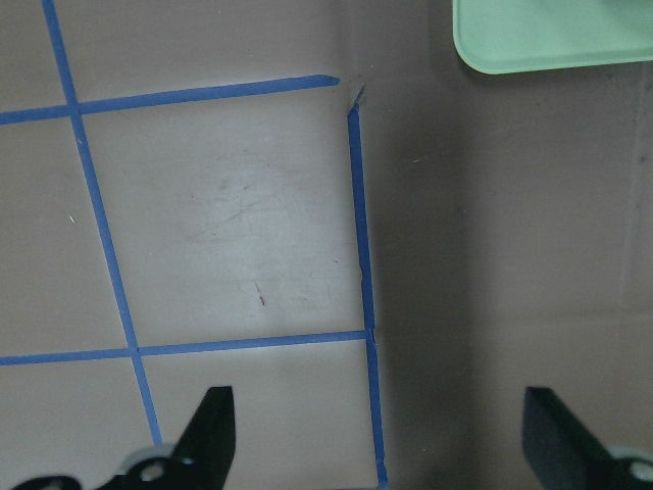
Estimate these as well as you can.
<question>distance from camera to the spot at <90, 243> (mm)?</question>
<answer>452 mm</answer>
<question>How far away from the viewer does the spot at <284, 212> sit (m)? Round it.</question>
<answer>0.44 m</answer>
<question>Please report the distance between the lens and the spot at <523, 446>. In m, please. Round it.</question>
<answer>0.15 m</answer>
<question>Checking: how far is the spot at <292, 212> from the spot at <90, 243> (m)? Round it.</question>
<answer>0.20 m</answer>
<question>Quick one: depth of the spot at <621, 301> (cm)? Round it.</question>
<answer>45 cm</answer>
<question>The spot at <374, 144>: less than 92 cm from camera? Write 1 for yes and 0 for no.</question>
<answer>1</answer>
